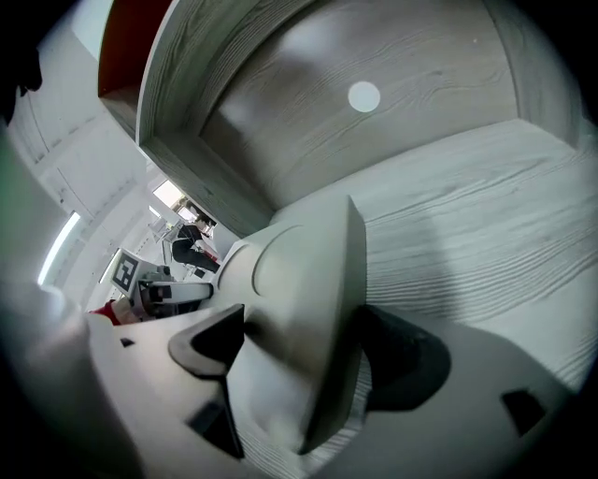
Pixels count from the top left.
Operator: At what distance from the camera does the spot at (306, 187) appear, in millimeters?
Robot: The depth is 322 millimeters.
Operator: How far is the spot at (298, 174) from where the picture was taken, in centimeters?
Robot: The camera is 30.0 centimeters from the spot at (298, 174).
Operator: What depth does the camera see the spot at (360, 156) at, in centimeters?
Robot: Somewhere near 23.4 centimeters.
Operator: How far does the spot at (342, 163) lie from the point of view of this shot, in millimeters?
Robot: The camera is 255 millimeters from the spot at (342, 163).
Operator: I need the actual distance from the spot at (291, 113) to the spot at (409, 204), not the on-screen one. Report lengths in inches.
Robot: Close to 9.4 inches.
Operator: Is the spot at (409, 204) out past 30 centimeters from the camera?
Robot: no
